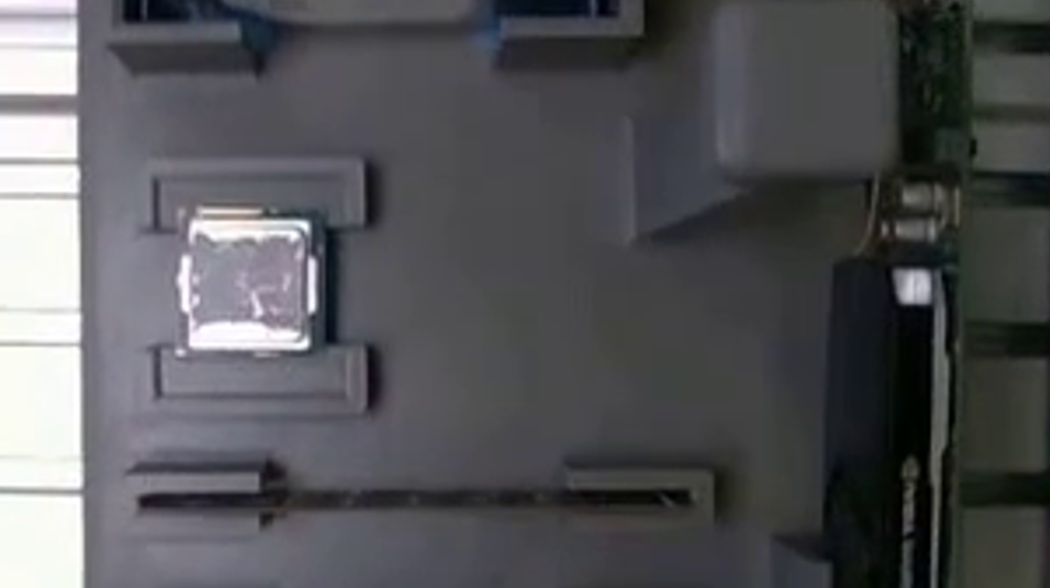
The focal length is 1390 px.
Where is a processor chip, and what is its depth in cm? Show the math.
Pixel: (250, 302)
Edges: (180, 285), (320, 285)
Apparent size = 320 - 180 = 140 px
Physical size ~ 3.5 cm
Depth = focal length * physical size / apparent size = 1390 * 3.5 / 140 = 34.8 cm
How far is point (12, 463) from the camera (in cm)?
36.7
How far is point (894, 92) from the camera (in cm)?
21.8
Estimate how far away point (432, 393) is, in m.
0.357
